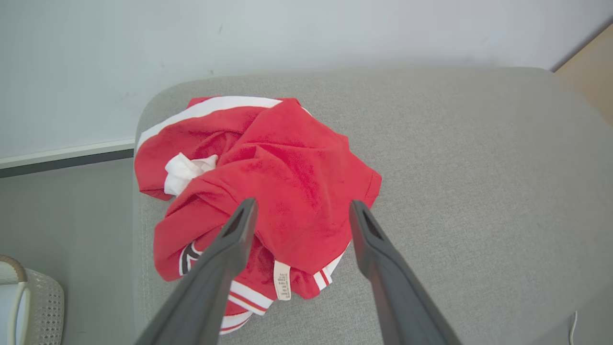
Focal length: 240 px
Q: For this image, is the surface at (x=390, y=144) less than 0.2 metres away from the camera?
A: no
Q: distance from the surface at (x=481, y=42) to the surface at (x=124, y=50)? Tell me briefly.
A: About 0.732 metres, straight-line.
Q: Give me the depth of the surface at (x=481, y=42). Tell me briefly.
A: Looks like 0.512 metres.
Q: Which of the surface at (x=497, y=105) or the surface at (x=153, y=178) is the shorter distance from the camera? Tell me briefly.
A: The surface at (x=153, y=178) is closer.
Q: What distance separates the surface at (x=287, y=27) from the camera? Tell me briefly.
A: Depth: 0.423 metres.
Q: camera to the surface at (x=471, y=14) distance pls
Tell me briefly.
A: Roughly 0.450 metres.
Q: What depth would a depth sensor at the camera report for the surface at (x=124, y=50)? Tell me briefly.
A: The camera is 0.397 metres from the surface at (x=124, y=50).
